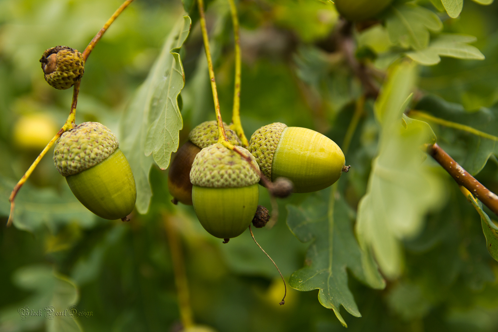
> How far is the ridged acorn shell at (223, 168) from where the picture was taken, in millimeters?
122 millimeters
